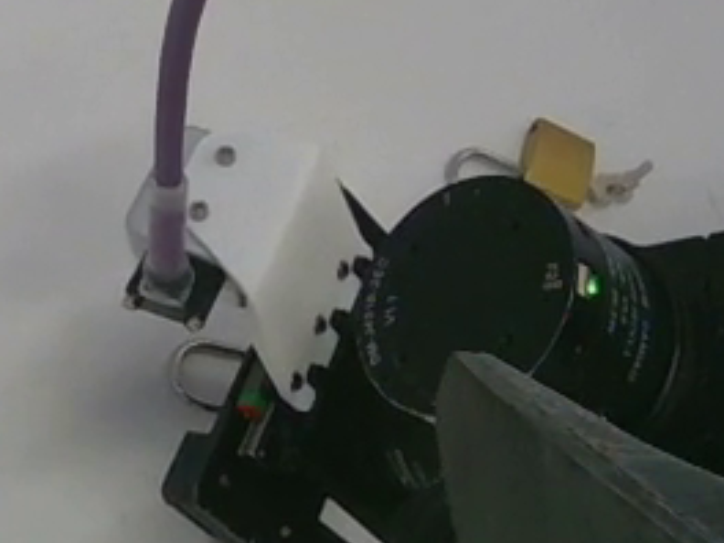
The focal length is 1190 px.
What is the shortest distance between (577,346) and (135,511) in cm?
24.6

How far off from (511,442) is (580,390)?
13.1 cm

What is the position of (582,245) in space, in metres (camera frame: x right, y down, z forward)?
(0.042, -0.005, 0.250)

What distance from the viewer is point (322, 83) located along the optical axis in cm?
54.8

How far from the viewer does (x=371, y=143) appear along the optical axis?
0.549 m

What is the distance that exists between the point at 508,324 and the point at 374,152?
30.5 centimetres

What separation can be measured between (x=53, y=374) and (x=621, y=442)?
36.1cm

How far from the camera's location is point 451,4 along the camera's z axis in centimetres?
59.9

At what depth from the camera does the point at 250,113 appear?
525mm

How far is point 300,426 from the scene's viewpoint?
0.344 m

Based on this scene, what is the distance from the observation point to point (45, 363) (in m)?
0.446

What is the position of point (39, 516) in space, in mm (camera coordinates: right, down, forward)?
(-119, 91, 427)

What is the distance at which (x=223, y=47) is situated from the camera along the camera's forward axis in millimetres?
530

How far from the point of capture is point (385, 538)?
0.369 meters

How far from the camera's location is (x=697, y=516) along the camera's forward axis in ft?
0.325

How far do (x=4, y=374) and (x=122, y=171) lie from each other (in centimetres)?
10.2

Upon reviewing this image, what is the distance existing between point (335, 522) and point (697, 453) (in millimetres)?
173

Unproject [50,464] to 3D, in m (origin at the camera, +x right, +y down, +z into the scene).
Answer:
(-0.117, 0.073, 0.435)
